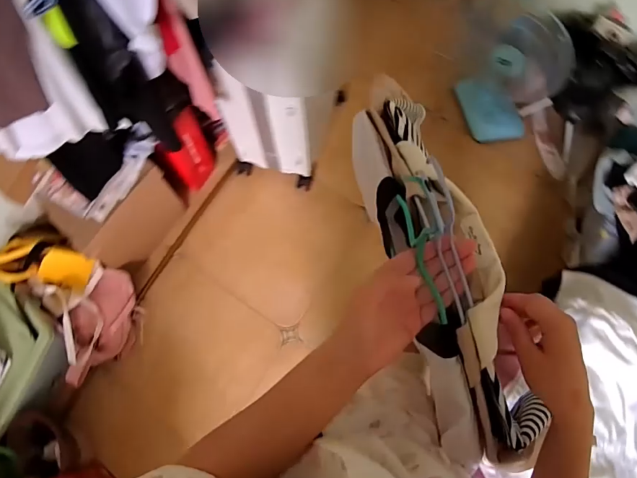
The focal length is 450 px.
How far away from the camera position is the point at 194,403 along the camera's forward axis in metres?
1.37

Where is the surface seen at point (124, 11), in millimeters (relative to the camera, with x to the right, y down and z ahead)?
(-346, -408, 668)

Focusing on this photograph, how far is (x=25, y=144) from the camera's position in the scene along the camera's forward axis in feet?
2.83

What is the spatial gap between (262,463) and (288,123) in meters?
1.01

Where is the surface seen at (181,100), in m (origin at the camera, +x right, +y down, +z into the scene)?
(-0.410, -0.414, 1.245)

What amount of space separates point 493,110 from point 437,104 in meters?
0.24

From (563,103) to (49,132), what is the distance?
5.165ft

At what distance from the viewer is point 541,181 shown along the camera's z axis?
5.131 ft

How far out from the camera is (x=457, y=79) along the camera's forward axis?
67.55 inches

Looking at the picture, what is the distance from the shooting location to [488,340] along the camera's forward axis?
0.39m

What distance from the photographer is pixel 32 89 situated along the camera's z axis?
2.434 feet

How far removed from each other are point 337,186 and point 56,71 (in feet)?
3.32

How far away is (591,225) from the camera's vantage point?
1132 millimetres

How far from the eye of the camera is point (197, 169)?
1.53 m

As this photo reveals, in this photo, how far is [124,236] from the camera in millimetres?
1343

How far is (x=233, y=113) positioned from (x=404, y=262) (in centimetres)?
100.7

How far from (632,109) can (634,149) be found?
0.486ft

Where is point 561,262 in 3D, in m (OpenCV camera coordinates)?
(0.809, 0.083, 1.319)
